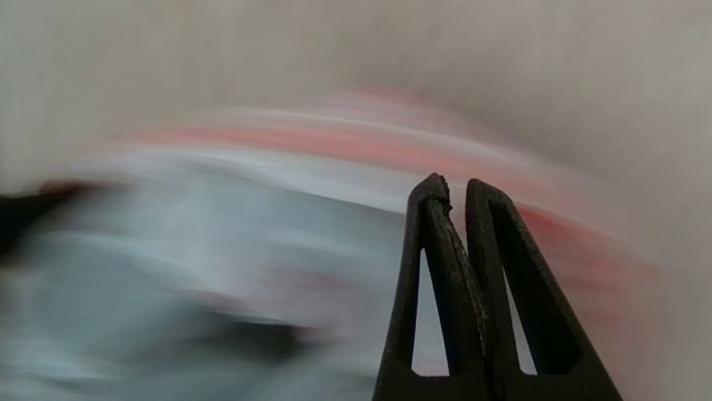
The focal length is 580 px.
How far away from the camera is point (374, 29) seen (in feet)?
1.38

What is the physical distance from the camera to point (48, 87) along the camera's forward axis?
0.57 meters

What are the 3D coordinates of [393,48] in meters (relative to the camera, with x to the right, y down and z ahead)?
(0.027, -0.109, 0.415)

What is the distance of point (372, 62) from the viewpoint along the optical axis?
423 mm

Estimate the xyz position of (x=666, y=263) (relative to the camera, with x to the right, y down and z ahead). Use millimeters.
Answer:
(203, 41, 354)

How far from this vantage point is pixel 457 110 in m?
0.40

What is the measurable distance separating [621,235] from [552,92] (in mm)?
105

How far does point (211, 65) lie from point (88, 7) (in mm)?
139

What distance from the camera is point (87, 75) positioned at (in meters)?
0.55

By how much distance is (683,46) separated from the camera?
333 mm

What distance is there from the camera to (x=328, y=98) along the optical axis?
17.82 inches

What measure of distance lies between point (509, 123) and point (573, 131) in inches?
1.68

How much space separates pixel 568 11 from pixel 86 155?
452 millimetres

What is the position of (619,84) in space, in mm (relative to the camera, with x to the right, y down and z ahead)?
(167, -74, 351)

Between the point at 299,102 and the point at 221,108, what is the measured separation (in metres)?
0.07

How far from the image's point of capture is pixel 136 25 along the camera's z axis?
51.5cm

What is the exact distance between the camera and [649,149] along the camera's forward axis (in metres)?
0.35

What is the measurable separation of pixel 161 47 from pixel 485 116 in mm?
284
